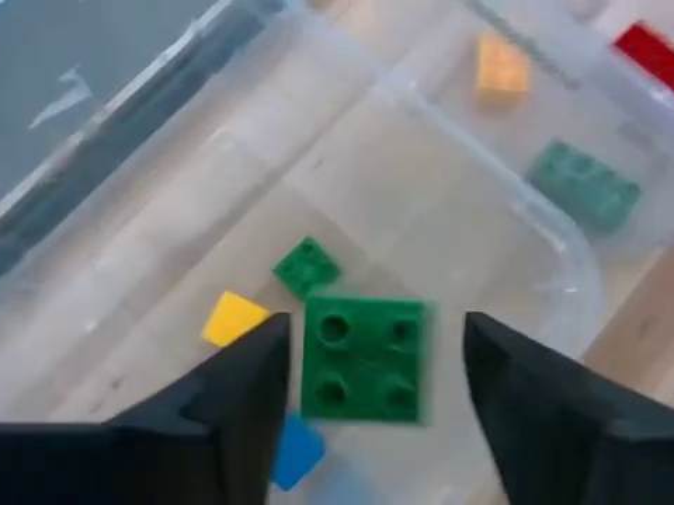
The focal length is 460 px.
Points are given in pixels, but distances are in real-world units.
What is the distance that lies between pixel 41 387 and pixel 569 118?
39.9cm

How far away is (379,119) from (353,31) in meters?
0.076

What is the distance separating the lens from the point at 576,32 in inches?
13.05

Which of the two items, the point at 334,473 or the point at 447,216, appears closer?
the point at 334,473

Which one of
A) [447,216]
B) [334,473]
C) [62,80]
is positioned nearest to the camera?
[334,473]

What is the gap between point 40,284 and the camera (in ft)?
1.009

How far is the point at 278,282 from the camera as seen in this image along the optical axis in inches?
11.84

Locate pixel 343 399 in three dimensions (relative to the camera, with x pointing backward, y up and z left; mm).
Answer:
(-109, -35, -2)

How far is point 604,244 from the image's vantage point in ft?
0.967

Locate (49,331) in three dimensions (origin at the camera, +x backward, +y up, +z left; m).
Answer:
(-0.300, -0.053, 0.191)

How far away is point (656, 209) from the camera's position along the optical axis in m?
0.298

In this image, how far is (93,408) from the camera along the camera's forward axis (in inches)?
11.34

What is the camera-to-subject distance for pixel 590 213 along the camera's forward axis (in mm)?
299

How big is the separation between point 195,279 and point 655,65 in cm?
33.5

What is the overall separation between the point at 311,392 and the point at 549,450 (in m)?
0.065

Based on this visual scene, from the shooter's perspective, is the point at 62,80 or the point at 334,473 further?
the point at 62,80

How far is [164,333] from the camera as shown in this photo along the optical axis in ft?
0.974

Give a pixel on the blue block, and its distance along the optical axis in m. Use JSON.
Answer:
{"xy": [296, 452], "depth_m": 0.253}

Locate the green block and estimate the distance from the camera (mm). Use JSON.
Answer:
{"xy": [362, 358], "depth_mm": 111}
